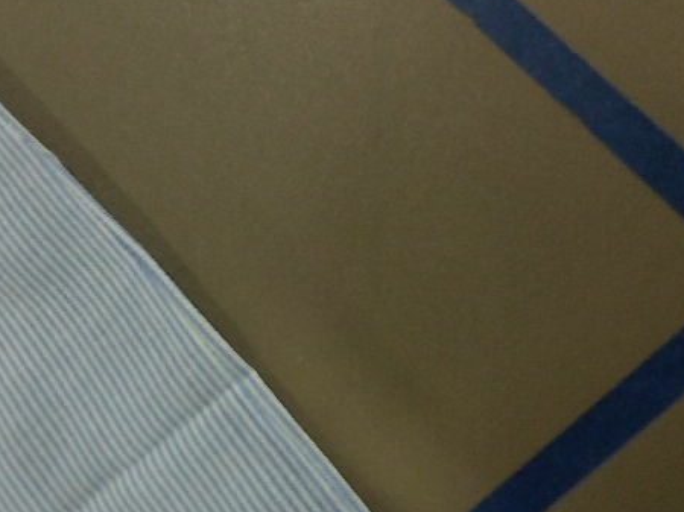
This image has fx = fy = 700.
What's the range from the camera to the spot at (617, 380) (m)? about 0.150 meters
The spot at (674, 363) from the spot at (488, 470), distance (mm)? about 45 millimeters
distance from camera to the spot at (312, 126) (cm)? about 17.1 centimeters
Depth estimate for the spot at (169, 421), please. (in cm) about 16.8 centimeters
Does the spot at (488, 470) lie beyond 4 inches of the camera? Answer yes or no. yes
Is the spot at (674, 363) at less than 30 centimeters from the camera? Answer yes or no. yes
